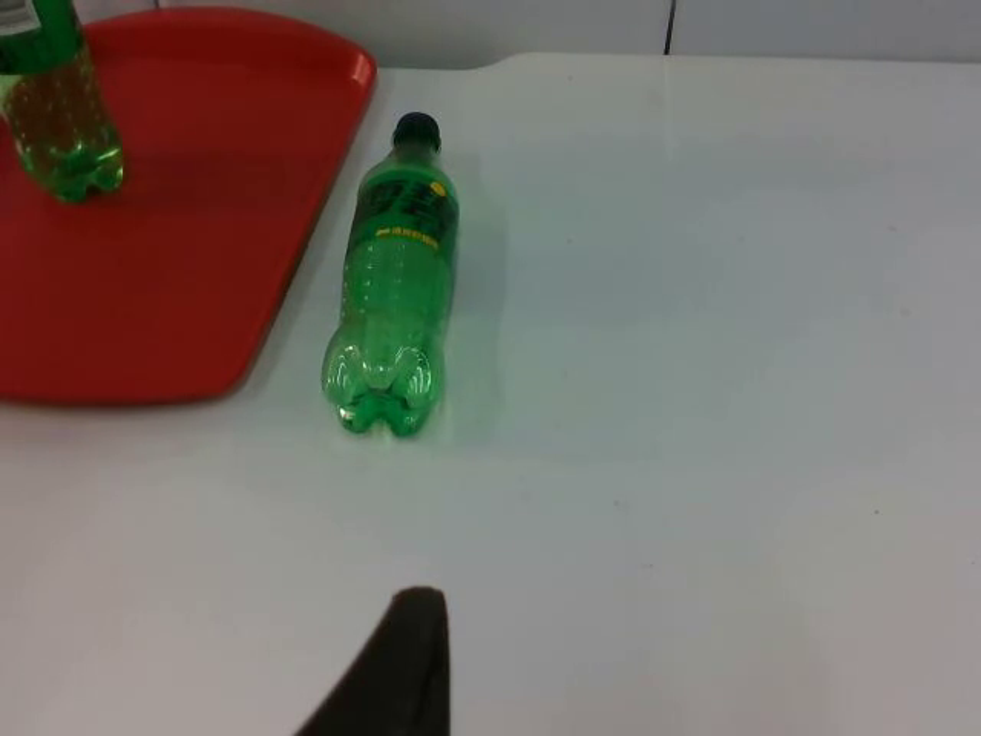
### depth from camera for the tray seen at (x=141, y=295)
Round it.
That's 56 cm.

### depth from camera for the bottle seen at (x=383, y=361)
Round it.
That's 46 cm.

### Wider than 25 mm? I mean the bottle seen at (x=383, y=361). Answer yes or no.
yes

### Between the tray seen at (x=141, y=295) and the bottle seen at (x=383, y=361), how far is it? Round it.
Just about 18 cm.

